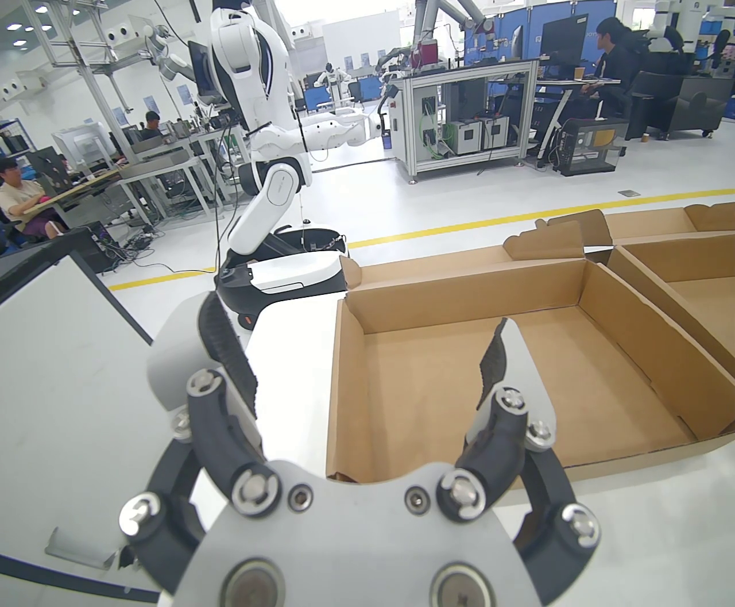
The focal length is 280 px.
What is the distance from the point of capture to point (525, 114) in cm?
253.3

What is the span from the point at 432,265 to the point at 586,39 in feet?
11.14

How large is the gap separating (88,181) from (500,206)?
400.9cm

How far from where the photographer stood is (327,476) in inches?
7.75

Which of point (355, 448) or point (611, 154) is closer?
point (355, 448)

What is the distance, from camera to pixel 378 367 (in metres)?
0.34

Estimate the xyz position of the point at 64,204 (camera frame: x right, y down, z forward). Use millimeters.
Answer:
(-2961, -1027, 2545)

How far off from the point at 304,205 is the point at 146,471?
2703 millimetres

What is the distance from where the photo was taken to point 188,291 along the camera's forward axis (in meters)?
1.98

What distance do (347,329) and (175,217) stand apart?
3884 millimetres

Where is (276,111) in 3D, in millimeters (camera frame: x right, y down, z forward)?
(-285, -685, 939)

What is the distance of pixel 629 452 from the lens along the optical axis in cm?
21.8

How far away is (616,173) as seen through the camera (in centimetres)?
223.7

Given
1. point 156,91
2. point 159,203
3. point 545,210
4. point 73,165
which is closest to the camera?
point 545,210

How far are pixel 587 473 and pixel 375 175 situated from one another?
332.1cm

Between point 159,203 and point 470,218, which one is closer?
point 470,218

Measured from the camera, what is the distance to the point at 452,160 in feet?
8.84

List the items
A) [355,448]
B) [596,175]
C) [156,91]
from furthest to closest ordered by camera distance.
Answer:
1. [156,91]
2. [596,175]
3. [355,448]

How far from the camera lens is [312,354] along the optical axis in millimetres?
389

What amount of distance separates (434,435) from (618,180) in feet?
10.08

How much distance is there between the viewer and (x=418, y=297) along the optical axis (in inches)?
14.19

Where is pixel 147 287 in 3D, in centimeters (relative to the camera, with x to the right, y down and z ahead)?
(-168.7, -15.4, 215.0)

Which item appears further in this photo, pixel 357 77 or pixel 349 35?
pixel 357 77
